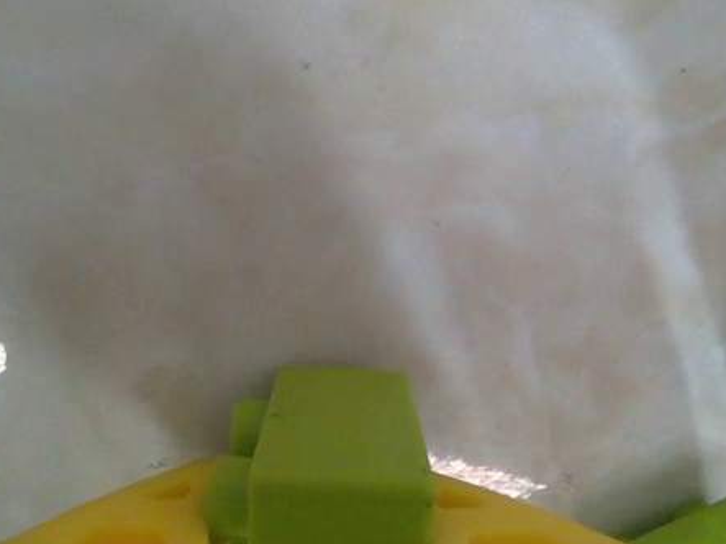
> how far between the lime lego at [336, 464] and point [518, 148]
(A) 10.2 cm
(B) 5.6 cm
(B) 5.6 cm
> how far away is the lime lego at [336, 464] from the camera in this shot
(A) 15.0 cm
(B) 7.0 cm
(B) 7.0 cm
> How far off is point [679, 413] from whoever took this picture?
(A) 11.9 cm
(B) 21.7 cm
(A) 11.9 cm
